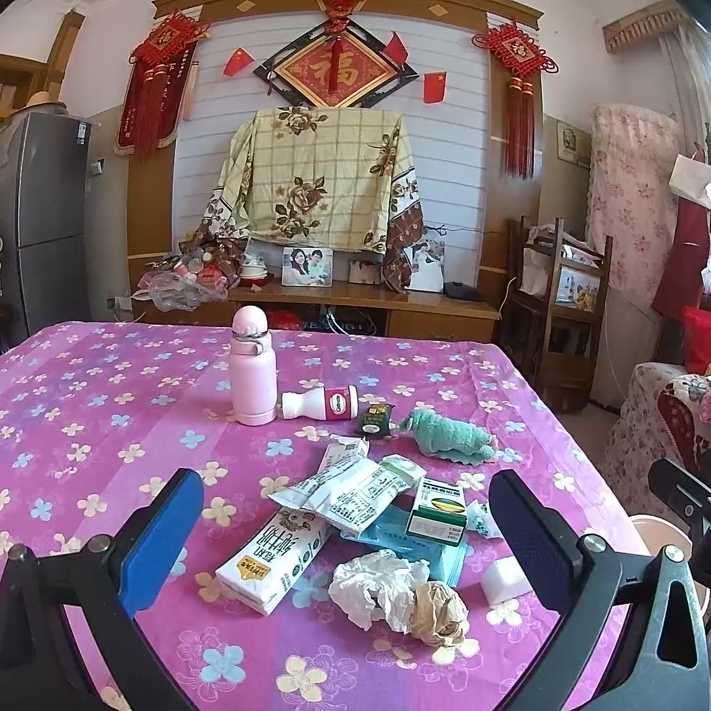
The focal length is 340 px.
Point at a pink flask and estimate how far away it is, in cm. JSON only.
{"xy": [251, 361], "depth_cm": 43.0}
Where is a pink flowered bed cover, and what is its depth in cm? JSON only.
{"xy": [81, 420], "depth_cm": 42.7}
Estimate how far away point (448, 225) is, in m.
1.60
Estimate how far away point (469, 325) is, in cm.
150.5
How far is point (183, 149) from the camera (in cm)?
139.5
